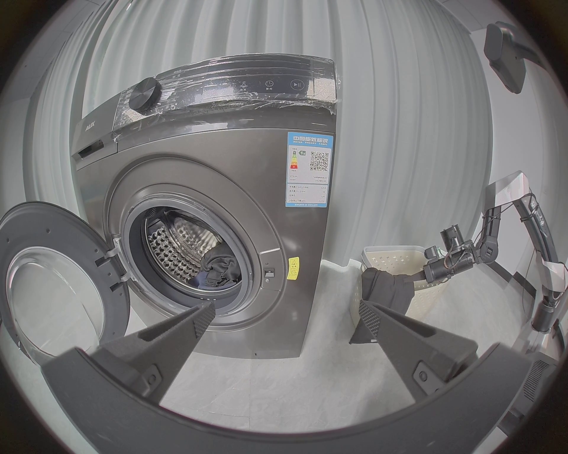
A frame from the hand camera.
> Please identify which of the drum at pixel [177, 237] and the spot at [406, 239] is nearest the camera.
(A) the drum at pixel [177, 237] (B) the spot at [406, 239]
(A) the drum at pixel [177, 237]
> The spot at [396, 144] vs the spot at [235, 353]: how much deeper into the scene is the first?
(A) 42 cm (B) 25 cm (C) 15 cm (D) 9 cm
(B) 25 cm
> How do the spot at [176, 201] and the spot at [303, 329] compare, which is closer to the camera?
(A) the spot at [176, 201] (B) the spot at [303, 329]
(A) the spot at [176, 201]
> distance camera the spot at [149, 197]
(A) 12 cm (B) 22 cm
(B) 22 cm
> Depth to the spot at [301, 215], please.
(A) 12 cm (B) 25 cm (C) 6 cm (D) 3 cm
(B) 25 cm
> Compute the norm of the vector from the spot at [396, 144] to the drum at pixel [177, 237].
(A) 124 cm (B) 62 cm (C) 31 cm
(A) 124 cm
